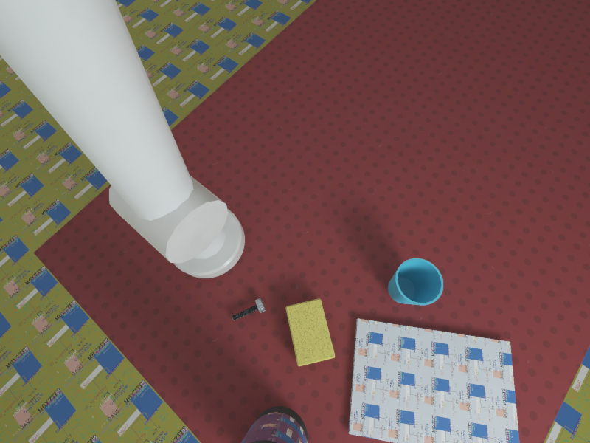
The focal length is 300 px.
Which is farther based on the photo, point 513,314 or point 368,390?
point 513,314

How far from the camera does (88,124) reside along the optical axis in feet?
0.713

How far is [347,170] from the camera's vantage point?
592 mm

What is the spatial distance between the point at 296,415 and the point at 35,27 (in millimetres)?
502

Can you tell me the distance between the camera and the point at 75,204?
1.338 meters

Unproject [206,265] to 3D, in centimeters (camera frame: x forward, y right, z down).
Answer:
(50.2, -14.9, 7.4)

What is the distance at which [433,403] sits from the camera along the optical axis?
1.432 feet

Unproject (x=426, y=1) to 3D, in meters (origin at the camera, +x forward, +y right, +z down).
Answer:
(0.751, 0.334, -0.557)

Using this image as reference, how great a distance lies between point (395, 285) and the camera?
0.432 metres

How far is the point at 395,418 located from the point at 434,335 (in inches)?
5.31

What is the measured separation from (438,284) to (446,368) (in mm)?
135

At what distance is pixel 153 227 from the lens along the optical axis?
0.347 m

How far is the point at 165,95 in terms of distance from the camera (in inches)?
60.59

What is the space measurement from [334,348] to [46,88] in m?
0.467

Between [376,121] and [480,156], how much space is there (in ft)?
0.711

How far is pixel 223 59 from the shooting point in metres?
1.609

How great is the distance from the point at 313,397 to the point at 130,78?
0.469m

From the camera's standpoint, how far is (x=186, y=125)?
65.1 centimetres

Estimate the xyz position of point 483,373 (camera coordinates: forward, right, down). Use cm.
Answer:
(44.7, 28.4, 23.0)

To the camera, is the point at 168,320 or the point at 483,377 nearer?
the point at 483,377
